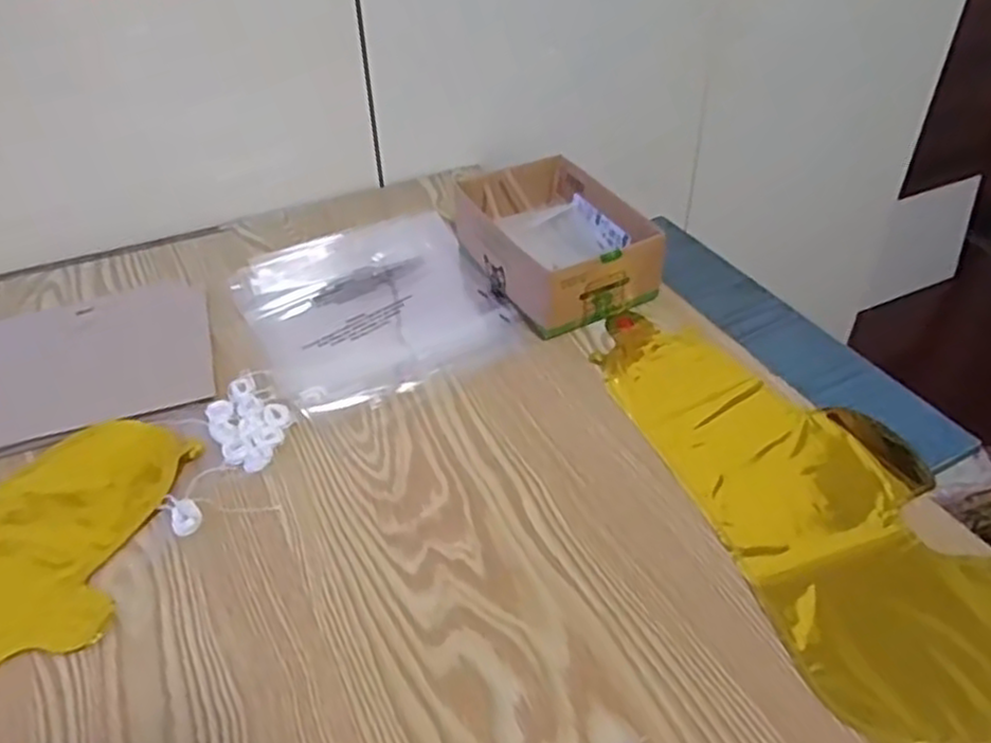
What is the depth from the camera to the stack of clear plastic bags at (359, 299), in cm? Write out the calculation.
Edges: (257, 348), (477, 274)
True size across the line of sight ~ 21.1 cm
Size in the image = sqrt((477 - 257)**2 + (348 - 274)**2) = 232 px
Focal length ~ 770 px
Depth = focal length * true size / size in the image = 770 * 21.1 / 232 = 70.0 cm
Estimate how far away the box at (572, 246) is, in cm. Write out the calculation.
Edges: (457, 238), (665, 238)
True size across the line of sight ~ 19.4 cm
Size in the image = 665 - 457 = 208 px
Depth = focal length * true size / size in the image = 770 * 19.4 / 208 = 71.8 cm
